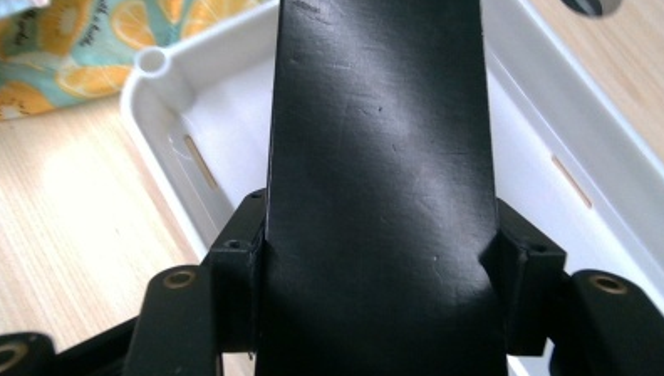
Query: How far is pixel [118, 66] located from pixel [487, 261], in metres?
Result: 0.200 m
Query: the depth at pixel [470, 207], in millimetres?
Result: 81 mm
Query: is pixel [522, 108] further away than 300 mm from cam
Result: No
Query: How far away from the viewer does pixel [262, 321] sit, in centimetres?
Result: 7.5 cm
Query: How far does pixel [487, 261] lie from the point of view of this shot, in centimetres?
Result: 7.9 cm
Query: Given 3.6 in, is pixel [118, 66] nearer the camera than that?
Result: No
